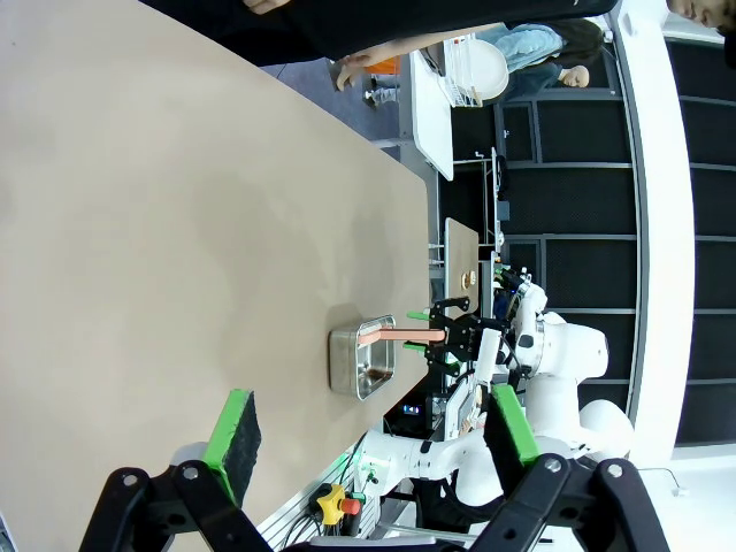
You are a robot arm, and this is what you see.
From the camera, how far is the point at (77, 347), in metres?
I'd estimate 0.27 meters.
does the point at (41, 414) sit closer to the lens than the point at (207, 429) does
yes
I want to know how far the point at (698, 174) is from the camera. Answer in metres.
Somewhere near 3.41 meters.
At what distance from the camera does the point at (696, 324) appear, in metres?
The depth is 3.47 meters.
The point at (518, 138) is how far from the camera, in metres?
Roughly 4.46 meters.
